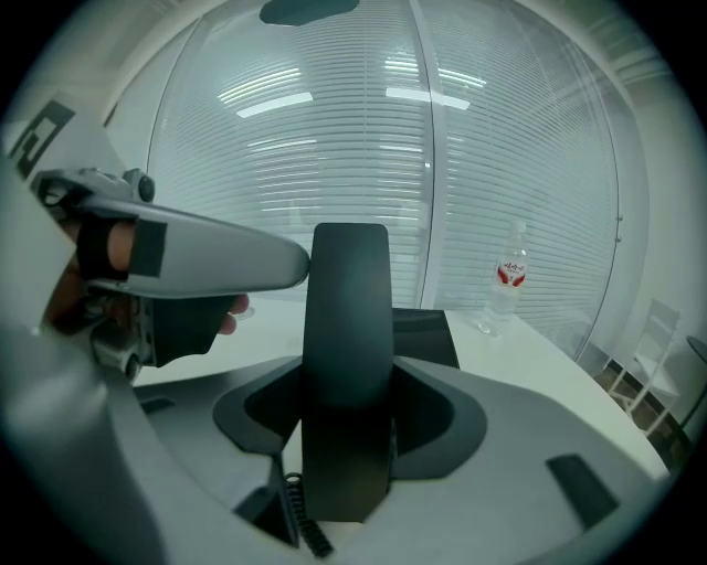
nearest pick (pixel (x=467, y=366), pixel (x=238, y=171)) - pixel (x=467, y=366)
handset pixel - (x=348, y=332)
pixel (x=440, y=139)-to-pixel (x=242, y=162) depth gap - 7cm
